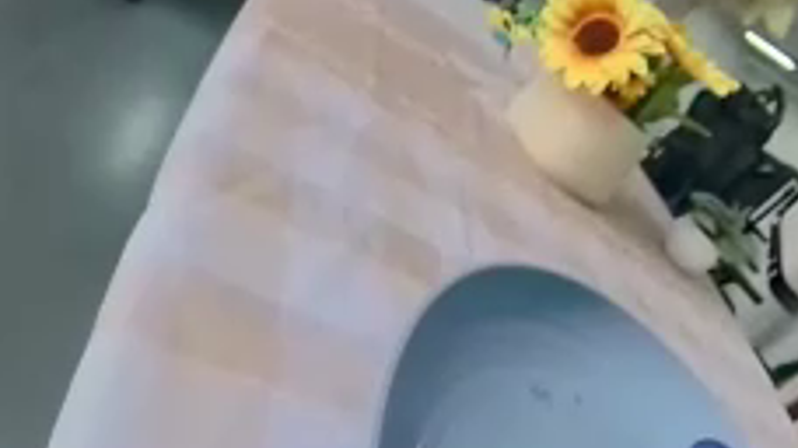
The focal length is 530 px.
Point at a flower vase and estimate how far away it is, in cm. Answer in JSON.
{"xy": [575, 138], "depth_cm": 40.0}
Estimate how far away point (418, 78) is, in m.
0.392
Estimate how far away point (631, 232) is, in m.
0.467
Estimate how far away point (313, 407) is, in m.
0.149
